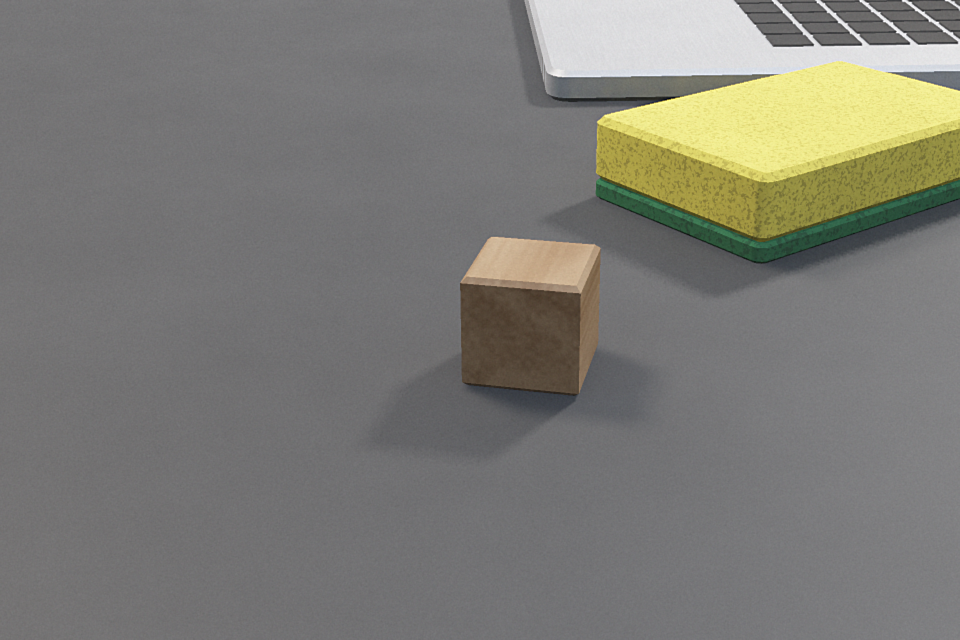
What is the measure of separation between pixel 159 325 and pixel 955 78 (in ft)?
1.07

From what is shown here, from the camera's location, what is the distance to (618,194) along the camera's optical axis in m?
0.44

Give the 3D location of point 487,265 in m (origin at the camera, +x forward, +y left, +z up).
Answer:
(0.327, -0.002, 0.012)

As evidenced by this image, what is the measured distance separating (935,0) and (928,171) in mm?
242

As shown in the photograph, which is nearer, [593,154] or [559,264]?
[559,264]

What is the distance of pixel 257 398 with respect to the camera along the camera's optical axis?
328mm

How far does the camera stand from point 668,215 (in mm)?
420

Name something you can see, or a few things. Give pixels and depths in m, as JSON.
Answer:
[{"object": "cube", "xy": [530, 315], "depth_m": 0.320}]

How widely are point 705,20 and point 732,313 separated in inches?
10.78

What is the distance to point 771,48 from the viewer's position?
1.853 feet

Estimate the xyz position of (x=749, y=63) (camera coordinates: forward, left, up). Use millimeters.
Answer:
(544, -102, 97)

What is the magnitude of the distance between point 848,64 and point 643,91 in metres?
0.08

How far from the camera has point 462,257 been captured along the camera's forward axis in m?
0.40

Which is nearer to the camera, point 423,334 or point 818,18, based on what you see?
point 423,334

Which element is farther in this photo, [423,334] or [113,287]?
[113,287]

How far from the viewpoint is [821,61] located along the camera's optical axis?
54.6 centimetres

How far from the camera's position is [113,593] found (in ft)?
0.85

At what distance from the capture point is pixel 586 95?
540 millimetres
